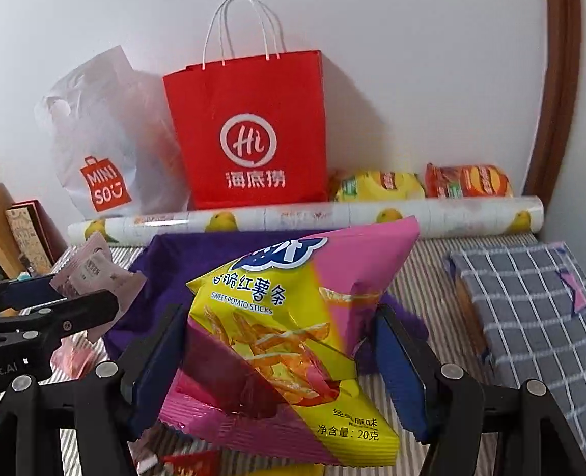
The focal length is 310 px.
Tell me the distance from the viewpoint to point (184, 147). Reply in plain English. Measured from the camera, point (184, 147) is 45.3 cm away.
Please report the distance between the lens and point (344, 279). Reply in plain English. From the lens, point (344, 279) is about 10.1 cm away.
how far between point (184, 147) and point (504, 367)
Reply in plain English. The distance of point (184, 147) from point (504, 367) is about 51.1 cm.
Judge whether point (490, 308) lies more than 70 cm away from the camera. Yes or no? No.
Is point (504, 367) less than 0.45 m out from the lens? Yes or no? Yes.
